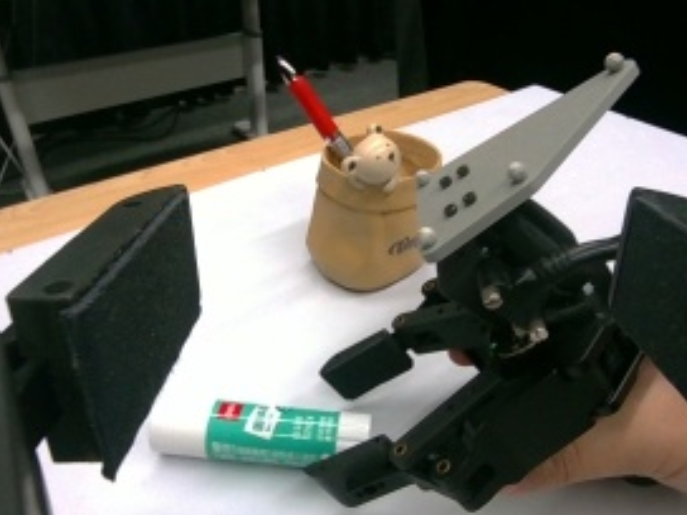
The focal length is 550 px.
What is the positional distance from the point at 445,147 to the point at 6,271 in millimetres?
377

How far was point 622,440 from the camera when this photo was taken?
0.603 feet

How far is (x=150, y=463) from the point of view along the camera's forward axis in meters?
0.253

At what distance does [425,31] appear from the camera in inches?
57.48

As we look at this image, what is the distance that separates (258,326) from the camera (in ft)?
1.070

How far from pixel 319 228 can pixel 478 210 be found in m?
0.192

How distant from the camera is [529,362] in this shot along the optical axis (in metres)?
0.185

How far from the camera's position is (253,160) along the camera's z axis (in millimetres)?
537

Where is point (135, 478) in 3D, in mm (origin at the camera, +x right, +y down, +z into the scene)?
(-91, 97, 247)

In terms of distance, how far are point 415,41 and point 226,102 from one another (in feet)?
3.490

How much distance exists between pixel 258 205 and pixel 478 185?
28.9cm

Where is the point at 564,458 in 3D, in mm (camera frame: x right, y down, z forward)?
(79, 72, 194)

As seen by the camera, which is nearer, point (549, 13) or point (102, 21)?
point (549, 13)

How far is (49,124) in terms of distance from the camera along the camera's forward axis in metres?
1.941

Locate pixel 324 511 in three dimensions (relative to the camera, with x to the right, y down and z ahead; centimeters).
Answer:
(-0.8, 10.7, 23.5)

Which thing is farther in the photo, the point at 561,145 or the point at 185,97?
the point at 185,97

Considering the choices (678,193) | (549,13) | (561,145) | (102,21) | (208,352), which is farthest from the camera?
(102,21)

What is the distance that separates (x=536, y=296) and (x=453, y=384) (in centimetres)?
14.2

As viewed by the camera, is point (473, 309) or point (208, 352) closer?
point (473, 309)

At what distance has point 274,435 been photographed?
240 millimetres

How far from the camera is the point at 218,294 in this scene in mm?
350

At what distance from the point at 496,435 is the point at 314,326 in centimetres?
16.3

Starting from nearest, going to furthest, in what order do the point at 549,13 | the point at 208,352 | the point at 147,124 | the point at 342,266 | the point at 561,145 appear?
the point at 561,145, the point at 208,352, the point at 342,266, the point at 549,13, the point at 147,124
